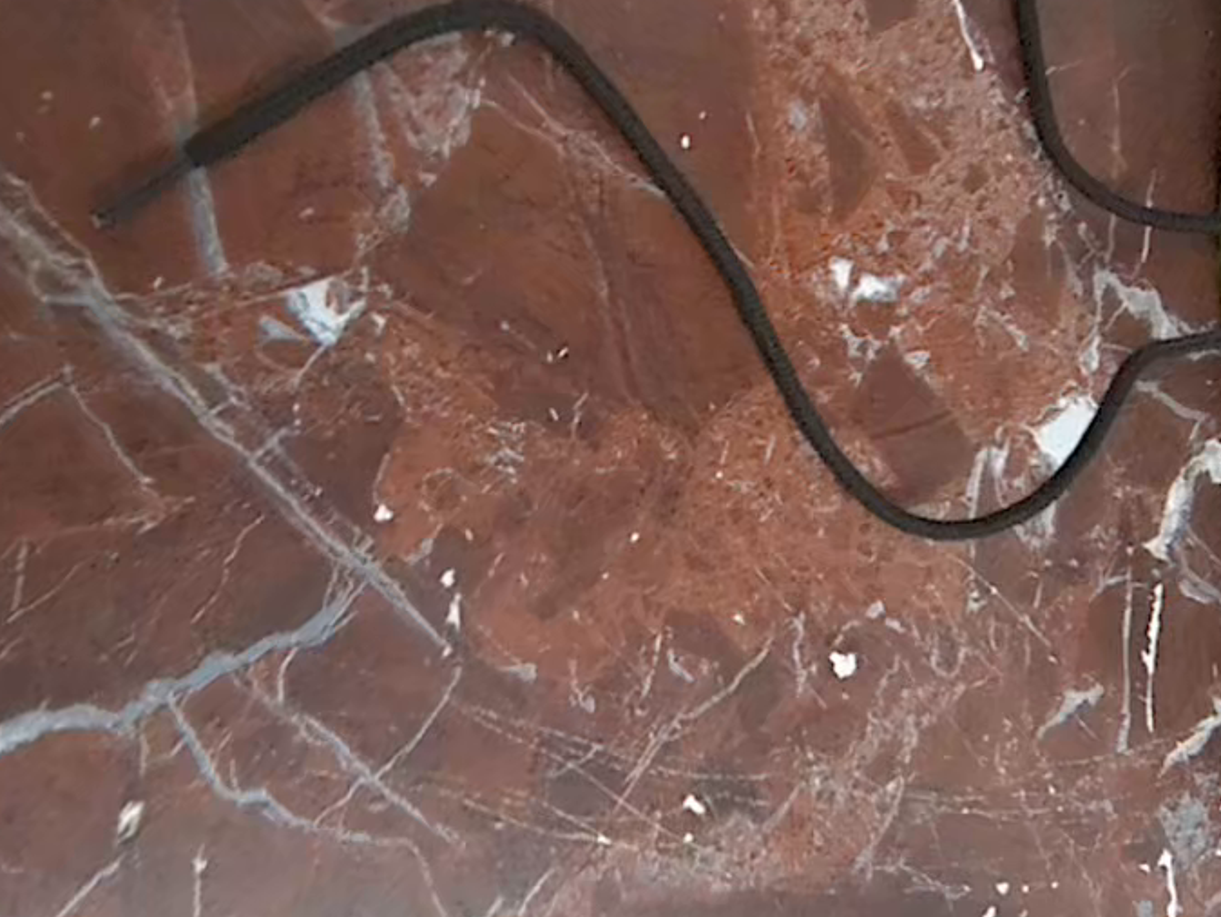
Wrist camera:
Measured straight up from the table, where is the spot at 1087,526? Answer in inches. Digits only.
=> 0.0
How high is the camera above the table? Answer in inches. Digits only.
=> 7.6
